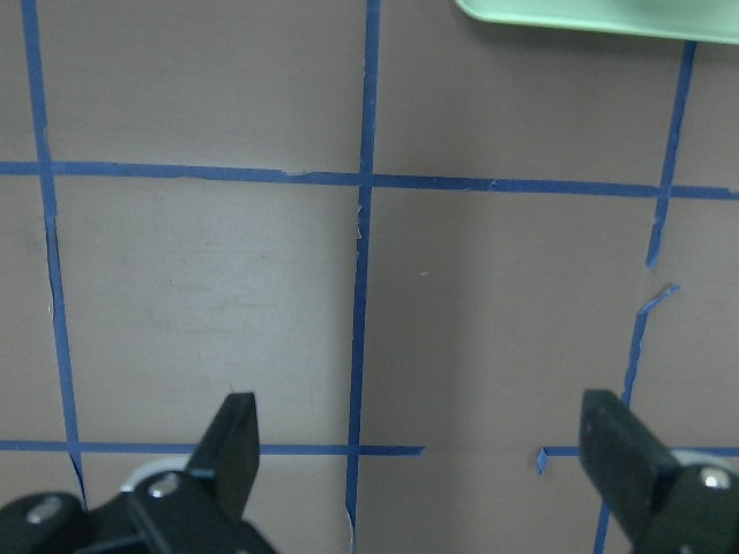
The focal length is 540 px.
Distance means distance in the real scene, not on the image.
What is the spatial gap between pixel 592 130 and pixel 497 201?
0.090m

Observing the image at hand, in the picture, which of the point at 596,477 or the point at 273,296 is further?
the point at 273,296

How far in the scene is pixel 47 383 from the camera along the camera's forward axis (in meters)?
0.441

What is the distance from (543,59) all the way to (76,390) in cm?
45.2

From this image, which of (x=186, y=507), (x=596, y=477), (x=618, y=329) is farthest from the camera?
(x=618, y=329)

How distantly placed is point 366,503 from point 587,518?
208 mm

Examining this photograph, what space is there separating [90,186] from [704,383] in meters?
0.535

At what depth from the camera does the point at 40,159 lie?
398 mm

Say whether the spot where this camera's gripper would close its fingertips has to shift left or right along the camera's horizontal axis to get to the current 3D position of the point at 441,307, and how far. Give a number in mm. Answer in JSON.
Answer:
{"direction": "right", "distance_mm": 40}

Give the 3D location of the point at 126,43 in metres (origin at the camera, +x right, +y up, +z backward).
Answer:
(-0.179, 0.164, -0.381)

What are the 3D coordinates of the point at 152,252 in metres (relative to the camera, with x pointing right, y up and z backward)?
(-0.175, 0.018, -0.419)

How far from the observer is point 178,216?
16.27 inches

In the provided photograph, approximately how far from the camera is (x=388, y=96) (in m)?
0.400

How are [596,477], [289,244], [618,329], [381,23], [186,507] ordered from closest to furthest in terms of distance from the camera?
[186,507]
[596,477]
[381,23]
[289,244]
[618,329]

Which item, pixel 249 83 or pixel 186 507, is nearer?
pixel 186 507

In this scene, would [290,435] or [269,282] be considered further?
[290,435]

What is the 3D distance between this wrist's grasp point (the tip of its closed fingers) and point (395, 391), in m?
0.308

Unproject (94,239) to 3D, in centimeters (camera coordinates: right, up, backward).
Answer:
(-21.9, 2.7, -41.4)

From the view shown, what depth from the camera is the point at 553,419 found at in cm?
47.6

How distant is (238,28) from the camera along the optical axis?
38.3 centimetres

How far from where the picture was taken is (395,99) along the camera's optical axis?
40.1 centimetres

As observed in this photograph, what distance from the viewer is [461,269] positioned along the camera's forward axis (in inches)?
17.19

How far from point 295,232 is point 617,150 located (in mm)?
259

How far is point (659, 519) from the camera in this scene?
0.273ft

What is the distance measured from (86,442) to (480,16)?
0.462 m

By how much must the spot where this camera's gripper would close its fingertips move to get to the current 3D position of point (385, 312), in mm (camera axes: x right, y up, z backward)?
(-6, 8, -283)

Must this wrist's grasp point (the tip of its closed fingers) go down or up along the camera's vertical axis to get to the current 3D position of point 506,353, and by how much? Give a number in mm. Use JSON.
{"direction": "down", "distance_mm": 28}
